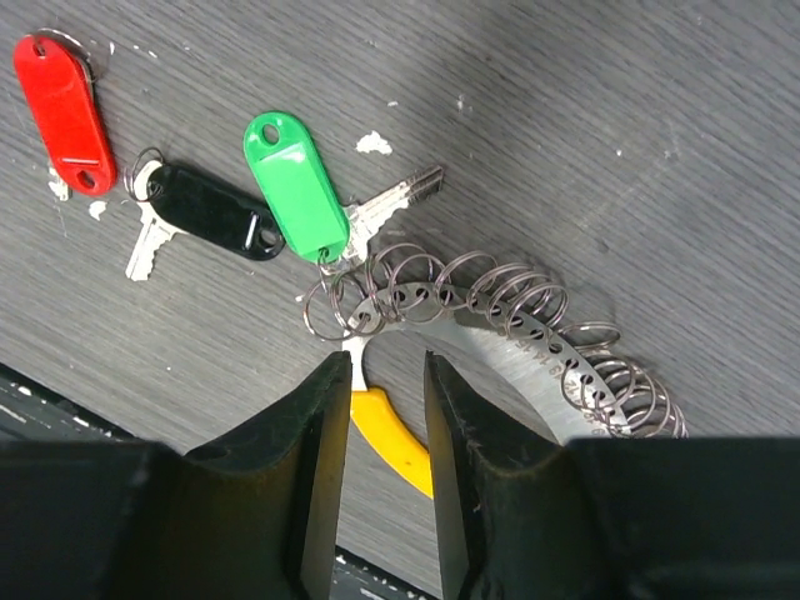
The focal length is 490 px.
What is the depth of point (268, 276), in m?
0.175
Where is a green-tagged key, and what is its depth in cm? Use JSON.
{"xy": [281, 155], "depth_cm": 14.7}
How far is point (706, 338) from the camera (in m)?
0.153
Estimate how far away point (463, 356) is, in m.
0.175
